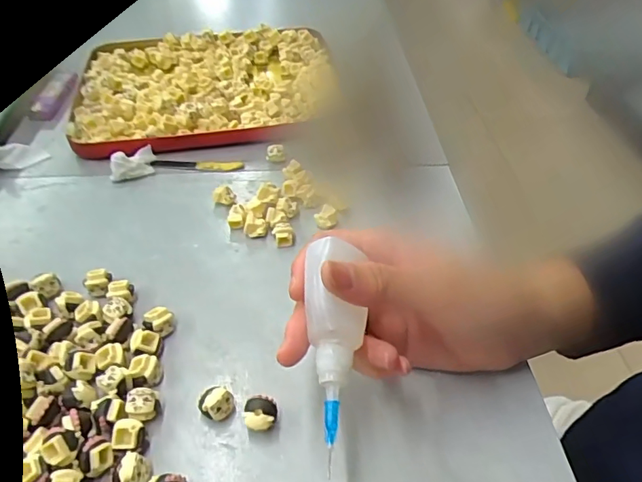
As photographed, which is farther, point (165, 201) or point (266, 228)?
point (165, 201)

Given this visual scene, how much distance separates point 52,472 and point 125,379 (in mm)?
52

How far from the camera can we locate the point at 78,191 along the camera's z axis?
39.5cm

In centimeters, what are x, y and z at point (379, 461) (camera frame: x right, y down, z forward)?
(2.8, 10.5, 24.3)

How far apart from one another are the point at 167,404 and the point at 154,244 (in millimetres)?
128

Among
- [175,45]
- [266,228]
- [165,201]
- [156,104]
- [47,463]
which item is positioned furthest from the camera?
[175,45]

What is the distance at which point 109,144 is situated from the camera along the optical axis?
41.4cm

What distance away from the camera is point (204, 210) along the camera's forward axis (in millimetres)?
379

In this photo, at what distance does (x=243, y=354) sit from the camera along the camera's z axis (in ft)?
0.948

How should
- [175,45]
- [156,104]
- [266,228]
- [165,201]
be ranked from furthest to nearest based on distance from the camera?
[175,45] → [156,104] → [165,201] → [266,228]

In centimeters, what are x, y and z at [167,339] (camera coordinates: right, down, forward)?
(-8.8, 5.7, 29.3)

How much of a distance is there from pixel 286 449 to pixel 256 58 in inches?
16.98

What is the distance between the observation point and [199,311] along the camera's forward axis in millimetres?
310

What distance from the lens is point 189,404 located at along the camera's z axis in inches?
10.45

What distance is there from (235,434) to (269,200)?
166 mm

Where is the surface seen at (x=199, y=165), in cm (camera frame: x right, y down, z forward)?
(-9.9, -6.1, 41.6)

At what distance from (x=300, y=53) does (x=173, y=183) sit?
0.773 ft

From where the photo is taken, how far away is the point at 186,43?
21.75 inches

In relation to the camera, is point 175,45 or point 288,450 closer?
point 288,450

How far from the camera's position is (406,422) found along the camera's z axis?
25.7cm

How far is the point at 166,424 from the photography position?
25.7 centimetres

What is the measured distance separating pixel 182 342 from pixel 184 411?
44mm

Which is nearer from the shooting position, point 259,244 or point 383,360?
point 383,360
